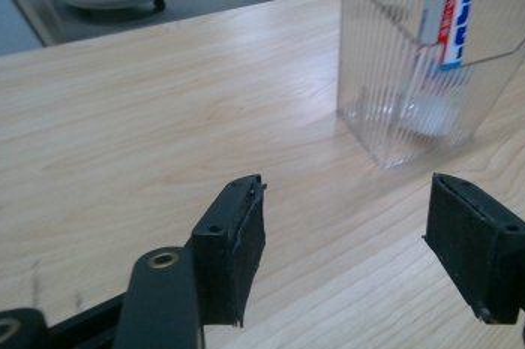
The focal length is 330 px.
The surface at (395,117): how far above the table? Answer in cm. 4.9
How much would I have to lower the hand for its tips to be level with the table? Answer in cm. 9.8
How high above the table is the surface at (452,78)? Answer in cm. 7.3
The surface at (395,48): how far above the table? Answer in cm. 9.0
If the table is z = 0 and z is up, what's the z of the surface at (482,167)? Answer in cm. 0.0
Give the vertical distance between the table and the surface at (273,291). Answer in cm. 0.0
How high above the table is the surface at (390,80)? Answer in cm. 7.0
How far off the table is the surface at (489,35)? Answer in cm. 7.3
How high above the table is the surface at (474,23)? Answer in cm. 7.8
